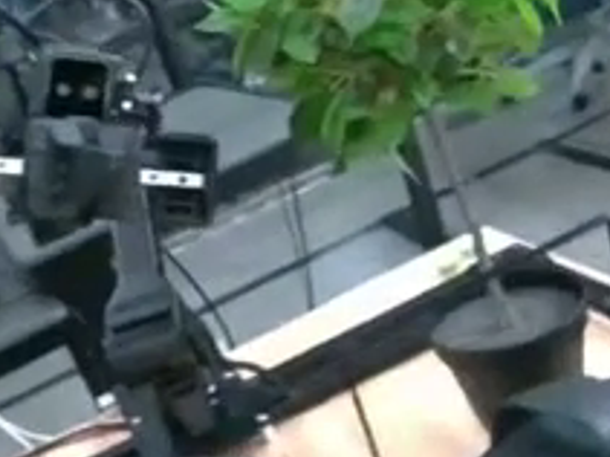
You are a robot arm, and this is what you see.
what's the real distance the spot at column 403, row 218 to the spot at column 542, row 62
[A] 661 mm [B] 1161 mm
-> [B] 1161 mm
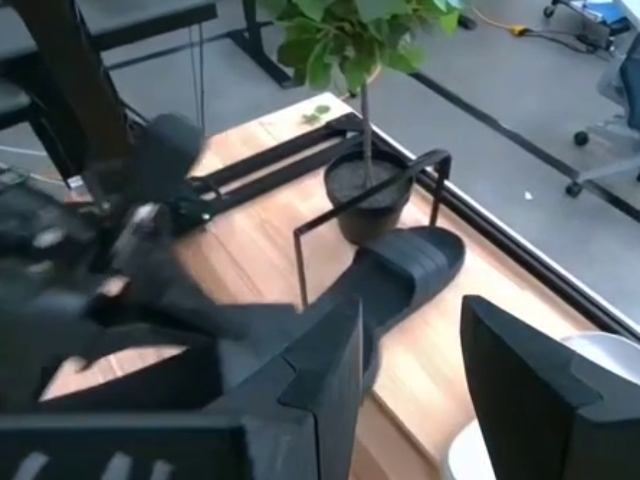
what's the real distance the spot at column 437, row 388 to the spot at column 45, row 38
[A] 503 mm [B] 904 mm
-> [A] 503 mm
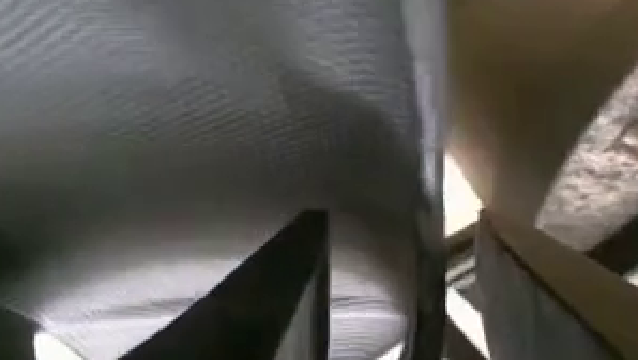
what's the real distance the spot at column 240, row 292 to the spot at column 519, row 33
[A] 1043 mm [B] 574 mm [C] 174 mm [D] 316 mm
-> [C] 174 mm
